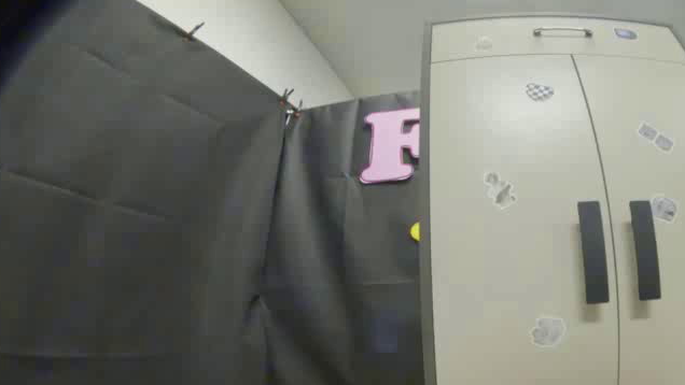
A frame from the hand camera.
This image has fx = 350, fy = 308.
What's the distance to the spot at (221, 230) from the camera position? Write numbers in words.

One hundred three centimetres

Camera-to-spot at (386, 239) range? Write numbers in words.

One hundred eight centimetres

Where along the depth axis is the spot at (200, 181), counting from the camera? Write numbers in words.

One hundred centimetres

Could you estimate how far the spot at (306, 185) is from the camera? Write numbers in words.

One hundred twenty-six centimetres

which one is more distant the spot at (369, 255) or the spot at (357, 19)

The spot at (357, 19)

